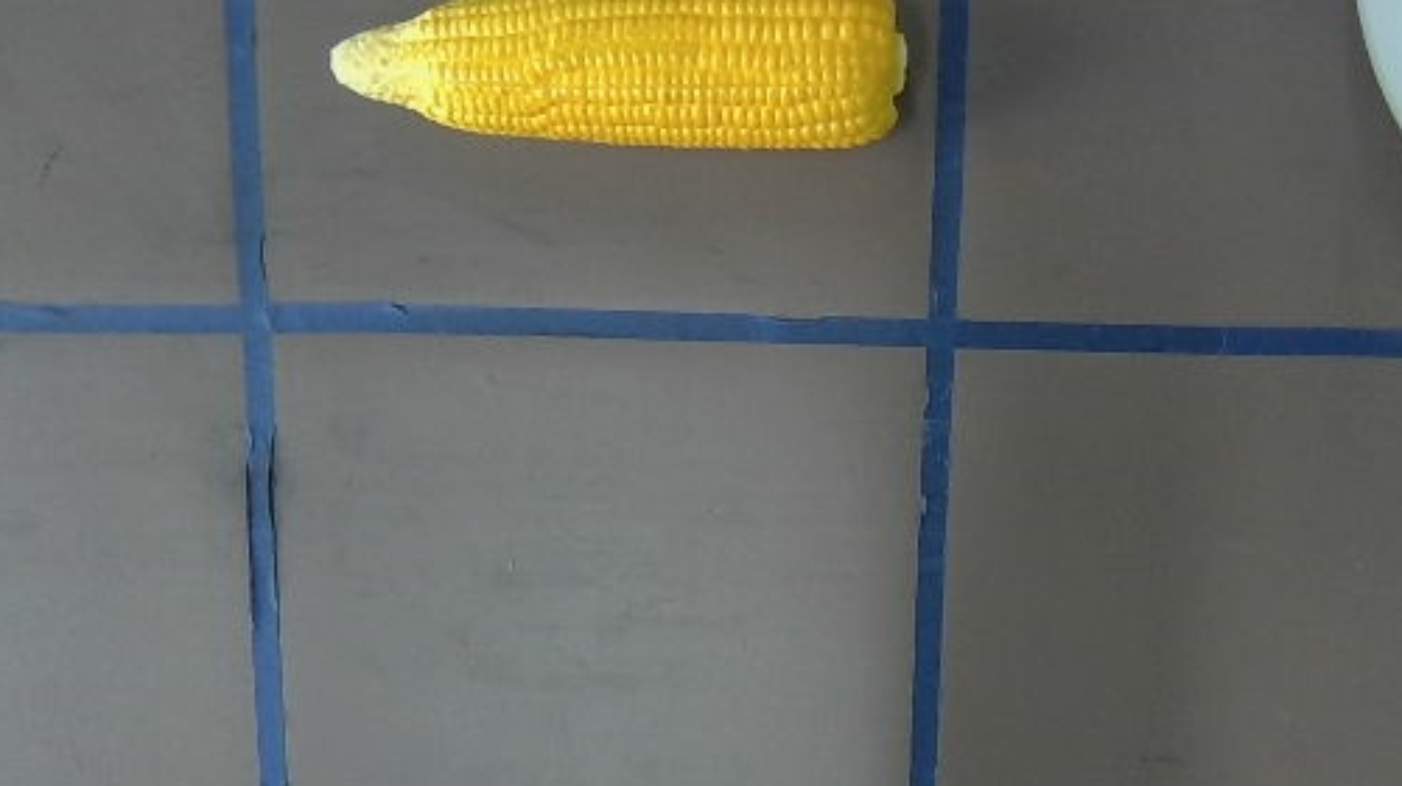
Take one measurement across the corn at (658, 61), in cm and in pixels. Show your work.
True size ≈ 18.3 cm
Edges: (331, 61), (905, 61)
Size in pixels = 905 - 331 = 574 px
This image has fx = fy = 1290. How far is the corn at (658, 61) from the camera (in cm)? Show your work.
Distance from the camera = focal length · true size / size in pixels = 1290 · 18.3 / 574 = 41.1 cm
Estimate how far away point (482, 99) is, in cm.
40.4
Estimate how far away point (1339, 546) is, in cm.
46.0
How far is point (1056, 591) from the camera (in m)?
0.464
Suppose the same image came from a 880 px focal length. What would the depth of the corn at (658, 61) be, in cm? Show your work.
Distance from the camera = focal length · true size / size in pixels = 880 · 18.3 / 574 = 28.1 cm
